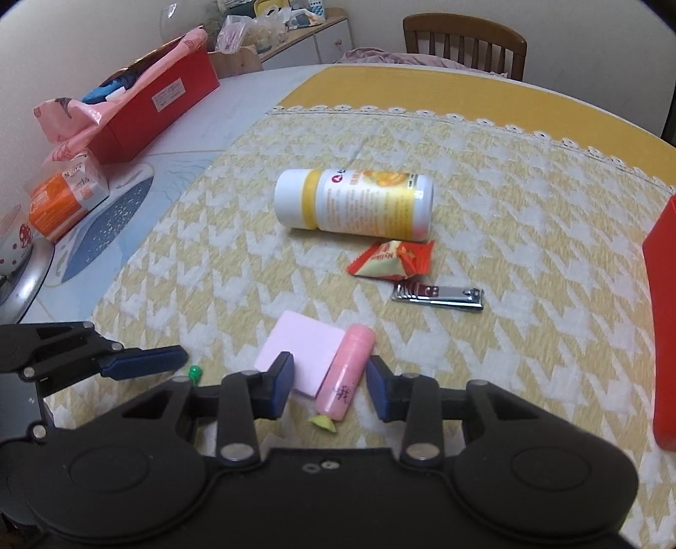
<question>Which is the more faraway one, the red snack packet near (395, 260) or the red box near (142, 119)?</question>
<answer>The red box</answer>
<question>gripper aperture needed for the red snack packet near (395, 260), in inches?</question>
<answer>0.9 inches</answer>
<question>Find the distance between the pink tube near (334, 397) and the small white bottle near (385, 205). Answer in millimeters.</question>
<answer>117 millimeters</answer>
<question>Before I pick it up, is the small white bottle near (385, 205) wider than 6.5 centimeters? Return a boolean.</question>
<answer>False</answer>
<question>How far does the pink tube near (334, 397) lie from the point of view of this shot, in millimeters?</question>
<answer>154 millimeters</answer>
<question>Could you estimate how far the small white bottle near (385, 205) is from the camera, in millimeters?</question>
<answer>188 millimeters</answer>
